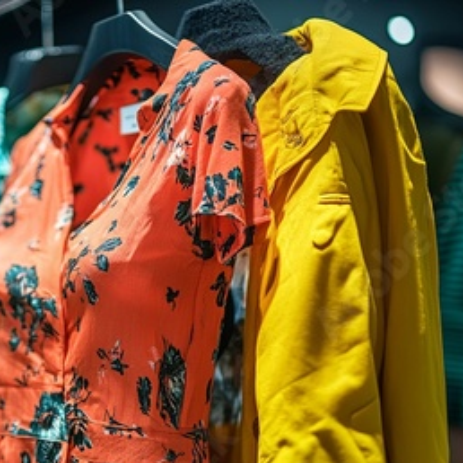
camera range to the yellow jacket collar near (316, 90): 165 centimetres
more distant: point (397, 110) or point (96, 142): point (96, 142)
the short sleeve near (228, 171) depth estimate: 162 centimetres
distance between the black hanger near (121, 49) and the yellow jacket collar near (316, 90): 34 centimetres
range to point (51, 375): 182 centimetres
camera range to the black hanger near (121, 49): 190 centimetres
